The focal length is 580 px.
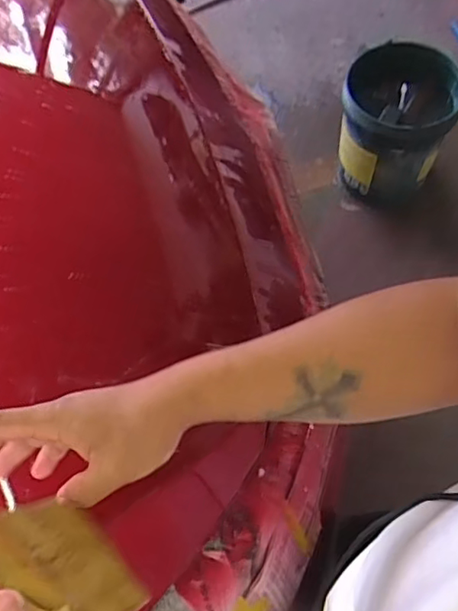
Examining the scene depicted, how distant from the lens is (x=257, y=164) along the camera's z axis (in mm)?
960

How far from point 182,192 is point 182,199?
1.3cm

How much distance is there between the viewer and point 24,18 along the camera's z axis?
1.571 meters

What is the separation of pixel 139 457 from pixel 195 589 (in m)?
0.230

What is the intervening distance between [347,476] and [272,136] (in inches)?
33.75

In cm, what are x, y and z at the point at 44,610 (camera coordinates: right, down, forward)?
(-11.0, 18.2, 32.5)

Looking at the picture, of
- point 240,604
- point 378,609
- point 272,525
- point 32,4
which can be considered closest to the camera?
point 378,609

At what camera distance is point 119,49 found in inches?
53.22

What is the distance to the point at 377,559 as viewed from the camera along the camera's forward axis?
0.460m

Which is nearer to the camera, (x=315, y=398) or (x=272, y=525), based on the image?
(x=315, y=398)

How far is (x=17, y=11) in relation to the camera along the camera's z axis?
5.107 feet

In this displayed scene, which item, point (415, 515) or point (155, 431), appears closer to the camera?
point (155, 431)

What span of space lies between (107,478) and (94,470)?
11 millimetres

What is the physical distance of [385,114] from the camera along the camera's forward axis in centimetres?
156.7

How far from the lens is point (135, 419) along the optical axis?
40.3cm

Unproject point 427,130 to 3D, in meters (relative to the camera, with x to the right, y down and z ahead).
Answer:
(0.515, -0.442, 1.589)

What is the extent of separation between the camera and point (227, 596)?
565 millimetres

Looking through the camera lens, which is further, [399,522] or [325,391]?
[399,522]

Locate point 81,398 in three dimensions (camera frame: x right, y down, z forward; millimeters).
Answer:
(-106, 68, 413)

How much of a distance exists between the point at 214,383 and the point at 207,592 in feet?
0.896

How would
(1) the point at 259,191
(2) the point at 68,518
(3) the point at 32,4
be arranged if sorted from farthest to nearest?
1. (3) the point at 32,4
2. (1) the point at 259,191
3. (2) the point at 68,518

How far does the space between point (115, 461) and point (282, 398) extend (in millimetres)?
131

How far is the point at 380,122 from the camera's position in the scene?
61.08 inches
